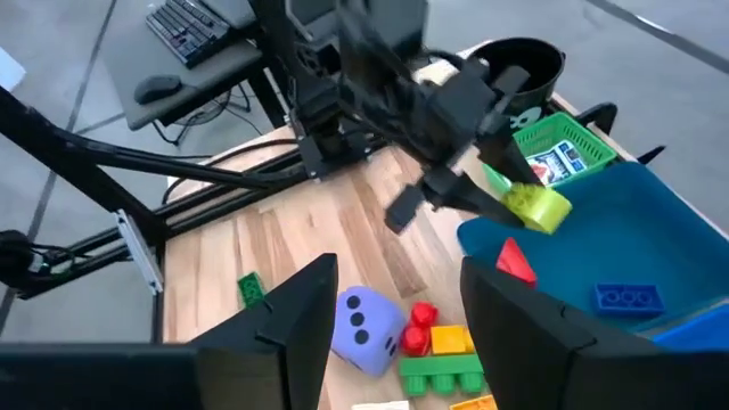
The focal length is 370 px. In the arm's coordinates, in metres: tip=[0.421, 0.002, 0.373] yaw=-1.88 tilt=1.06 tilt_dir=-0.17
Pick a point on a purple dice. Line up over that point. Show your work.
Purple dice: at (368, 318)
Going straight down, the gripper lands: below the picture
Error right in the picture ~ -0.082 m
Error up in the picture ~ 0.112 m
Picture right, in the arm's axes = (cos(yaw), sin(yaw)) = (cos(-1.88), sin(-1.88)) = (-0.304, -0.953)
Picture up, in the arm's axes = (-sin(yaw), cos(yaw)) = (0.953, -0.304)
Move = error right * picture right + error up * picture up = -0.082 * (-0.304, -0.953) + 0.112 * (0.953, -0.304) = (0.132, 0.044) m
New position = tip + move = (0.421, 0.002) + (0.132, 0.044) = (0.553, 0.046) m
Distance to move = sqrt(0.132**2 + 0.044**2) = 0.139 m
Lined up already (within 0.02 m)? 0.139 >= 0.02, so no
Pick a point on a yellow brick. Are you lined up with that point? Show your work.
Yellow brick: at (449, 342)
Going straight down, the gripper lands: below the picture
Error right in the picture ~ 0.004 m
Error up in the picture ~ 0.094 m
Picture right, in the arm's axes = (cos(yaw), sin(yaw)) = (cos(-1.88), sin(-1.88)) = (-0.304, -0.953)
Picture up, in the arm's axes = (-sin(yaw), cos(yaw)) = (0.953, -0.304)
Move = error right * picture right + error up * picture up = 0.004 * (-0.304, -0.953) + 0.094 * (0.953, -0.304) = (0.088, -0.032) m
New position = tip + move = (0.421, 0.002) + (0.088, -0.032) = (0.509, -0.030) m
Distance to move = sqrt(0.088**2 + (-0.032)**2) = 0.094 m
Lined up (within 0.02 m)? 0.094 >= 0.02, so no
